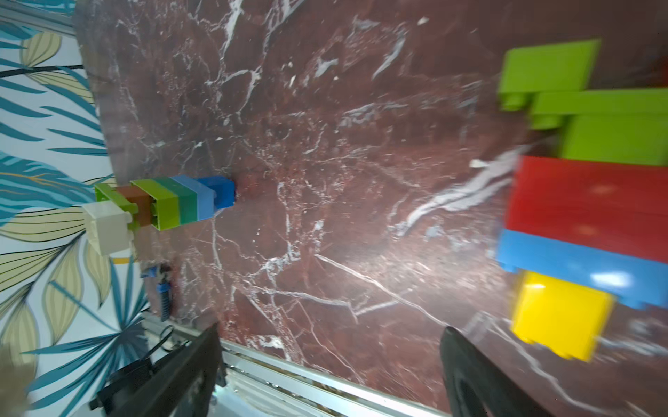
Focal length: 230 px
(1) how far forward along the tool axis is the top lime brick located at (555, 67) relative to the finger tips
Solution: Approximately 0.065 m.
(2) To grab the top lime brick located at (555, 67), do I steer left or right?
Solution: Right.
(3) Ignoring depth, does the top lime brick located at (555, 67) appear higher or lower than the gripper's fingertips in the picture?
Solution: Higher.
